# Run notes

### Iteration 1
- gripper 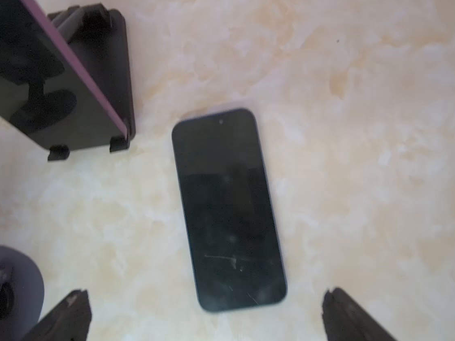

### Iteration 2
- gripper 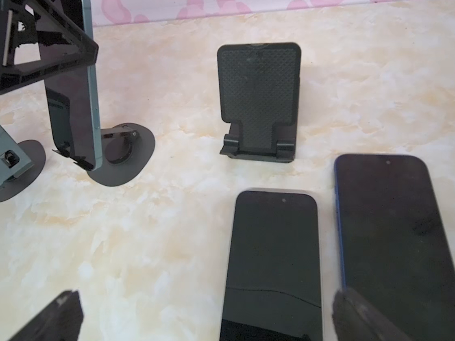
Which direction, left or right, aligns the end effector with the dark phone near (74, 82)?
left
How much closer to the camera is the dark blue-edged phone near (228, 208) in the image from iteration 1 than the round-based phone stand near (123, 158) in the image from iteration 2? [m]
0.095m
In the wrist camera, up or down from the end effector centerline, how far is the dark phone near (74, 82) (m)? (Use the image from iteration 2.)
0.031m up
